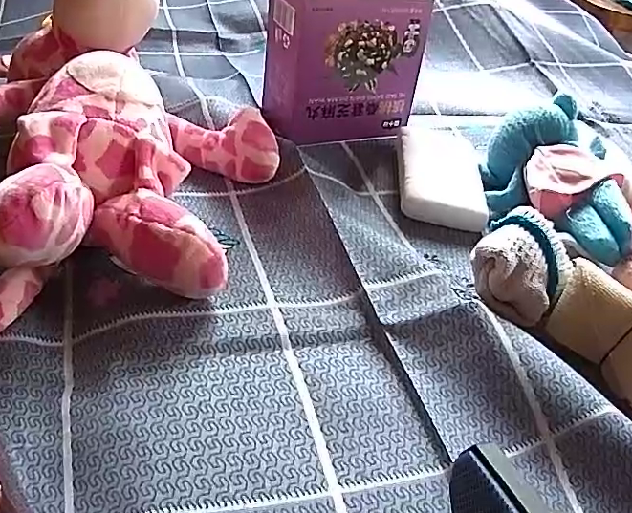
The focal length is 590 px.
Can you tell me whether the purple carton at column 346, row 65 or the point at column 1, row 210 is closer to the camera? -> the point at column 1, row 210
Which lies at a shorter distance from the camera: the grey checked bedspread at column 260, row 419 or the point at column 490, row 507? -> the point at column 490, row 507
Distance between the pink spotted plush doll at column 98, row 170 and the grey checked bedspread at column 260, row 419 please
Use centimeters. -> about 14.1 centimeters
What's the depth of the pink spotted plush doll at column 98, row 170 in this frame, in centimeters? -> about 26.8 centimeters
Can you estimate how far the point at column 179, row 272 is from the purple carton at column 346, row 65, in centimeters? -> about 20.7 centimeters
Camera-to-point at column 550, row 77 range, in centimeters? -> about 58.4 centimeters
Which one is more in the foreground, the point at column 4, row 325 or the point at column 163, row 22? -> the point at column 4, row 325
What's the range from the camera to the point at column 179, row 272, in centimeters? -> about 26.0 centimeters
